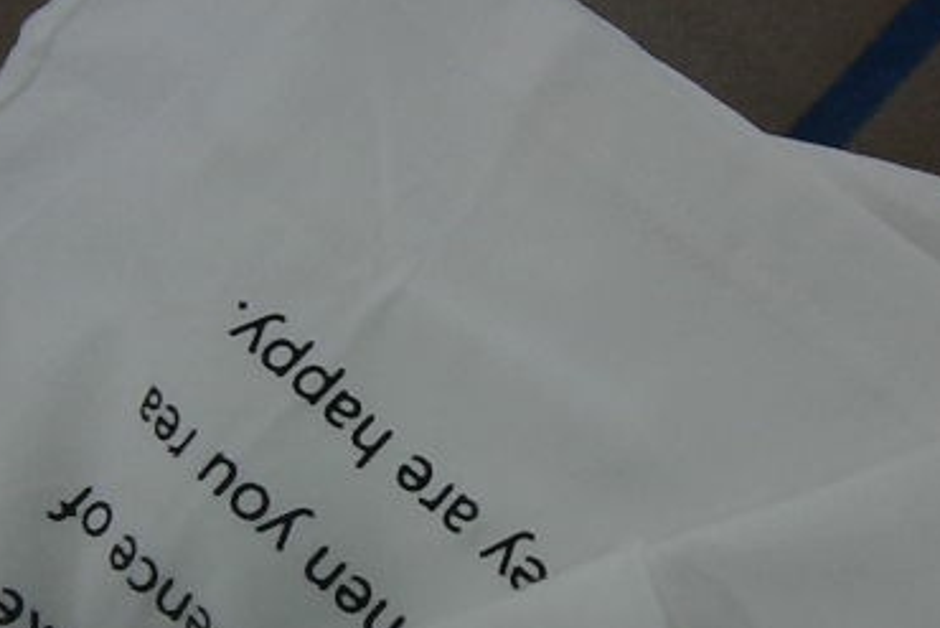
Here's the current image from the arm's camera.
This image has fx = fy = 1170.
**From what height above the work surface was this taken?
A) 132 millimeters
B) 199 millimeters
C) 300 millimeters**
B) 199 millimeters

